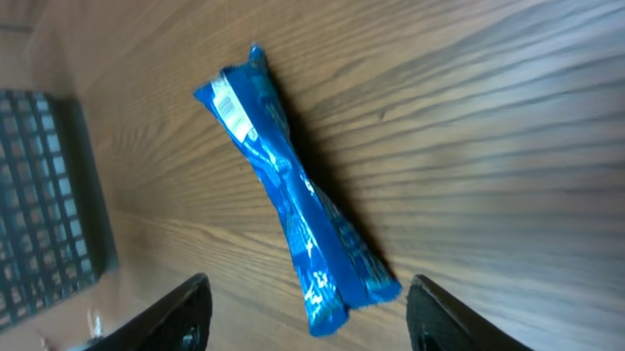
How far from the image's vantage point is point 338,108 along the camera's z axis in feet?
0.67

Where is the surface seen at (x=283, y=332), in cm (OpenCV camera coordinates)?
(-2.7, 14.4, 29.6)

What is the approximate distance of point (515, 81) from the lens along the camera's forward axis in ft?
0.46

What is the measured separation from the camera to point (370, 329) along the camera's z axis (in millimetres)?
225

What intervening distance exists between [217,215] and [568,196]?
28.2cm

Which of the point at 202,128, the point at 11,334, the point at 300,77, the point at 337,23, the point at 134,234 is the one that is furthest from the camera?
the point at 11,334

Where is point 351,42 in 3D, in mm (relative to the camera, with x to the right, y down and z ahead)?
(23, -78, 188)

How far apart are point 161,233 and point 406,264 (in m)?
0.35

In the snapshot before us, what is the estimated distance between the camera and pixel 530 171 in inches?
5.66

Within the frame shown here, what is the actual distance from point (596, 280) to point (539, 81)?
0.09 m

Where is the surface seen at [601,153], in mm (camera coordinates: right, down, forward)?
(113, -9, 127)

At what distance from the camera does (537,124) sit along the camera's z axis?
139mm

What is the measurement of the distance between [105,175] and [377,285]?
20.92 inches

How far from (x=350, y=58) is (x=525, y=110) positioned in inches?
3.74

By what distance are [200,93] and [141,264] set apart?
1.358ft

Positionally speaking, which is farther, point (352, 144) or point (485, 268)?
point (352, 144)

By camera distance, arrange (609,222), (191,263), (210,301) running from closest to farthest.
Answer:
(210,301) < (609,222) < (191,263)

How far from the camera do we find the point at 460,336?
6.4 centimetres

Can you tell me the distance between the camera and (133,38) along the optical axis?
1.213 ft

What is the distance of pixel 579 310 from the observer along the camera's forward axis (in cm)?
14.3

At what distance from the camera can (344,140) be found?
0.20m

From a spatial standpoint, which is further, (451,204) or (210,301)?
(451,204)

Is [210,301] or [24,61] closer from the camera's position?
[210,301]
